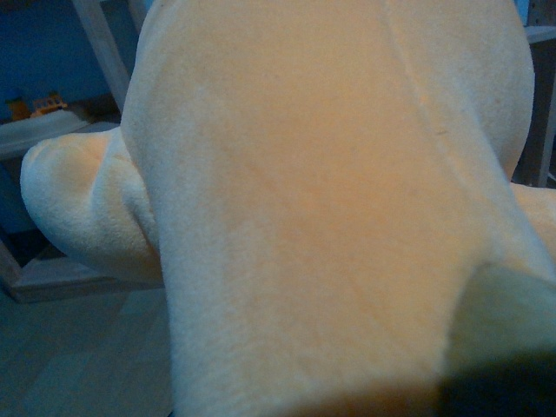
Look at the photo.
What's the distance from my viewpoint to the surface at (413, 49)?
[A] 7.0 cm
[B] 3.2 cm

A

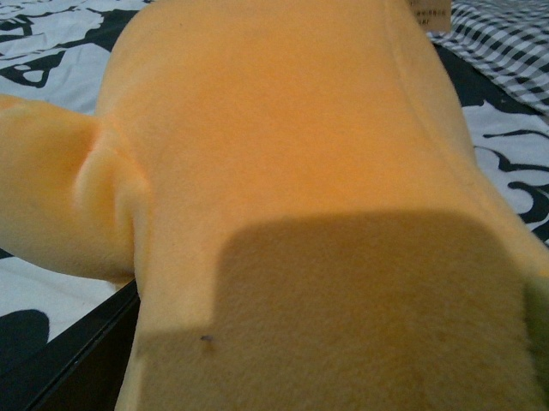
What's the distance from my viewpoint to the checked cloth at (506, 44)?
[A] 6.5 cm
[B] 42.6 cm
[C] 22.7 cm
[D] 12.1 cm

B

